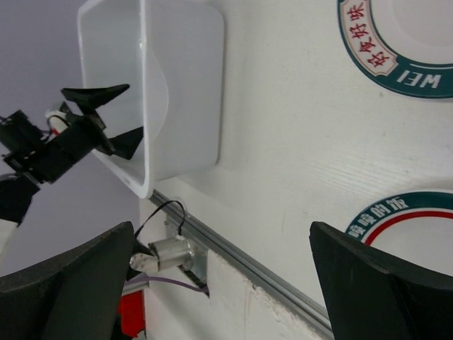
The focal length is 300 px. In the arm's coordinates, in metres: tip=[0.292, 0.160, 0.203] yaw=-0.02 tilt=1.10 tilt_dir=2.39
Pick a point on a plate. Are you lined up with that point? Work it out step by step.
Plate: pixel (414, 226)
Going straight down, the gripper lands at: (414, 180)
Gap right in the picture ≈ 0.006 m
Gap up in the picture ≈ -0.043 m
Picture right, in the arm's axes = (cos(yaw), sin(yaw)) = (cos(-0.02), sin(-0.02)) = (1.000, -0.020)
Picture up, in the arm's axes = (-sin(yaw), cos(yaw)) = (0.020, 1.000)
Move = gap right × picture right + gap up × picture up = 0.006 × (1.000, -0.020) + (-0.043) × (0.020, 1.000) = (0.005, -0.043) m
Goal = tip + move = (0.292, 0.160) + (0.005, -0.043) = (0.297, 0.117) m
Length of the move = √(0.005² + (-0.043)²) = 0.043 m
Lined up (within 0.02 m)? 0.043 ≥ 0.02, so no
